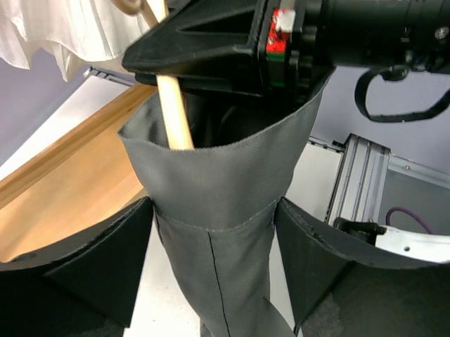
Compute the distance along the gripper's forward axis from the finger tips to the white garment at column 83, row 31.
Close to 30.6 cm.
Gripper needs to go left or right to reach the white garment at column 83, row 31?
Confirmed: left.
